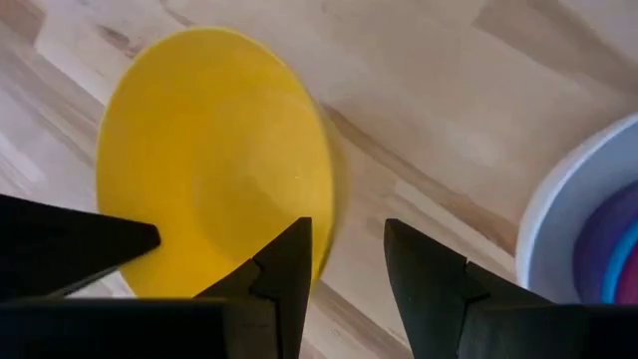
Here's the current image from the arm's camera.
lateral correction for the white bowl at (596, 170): Right
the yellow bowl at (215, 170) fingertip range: 9.8 cm
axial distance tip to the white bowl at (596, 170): 4.2 cm
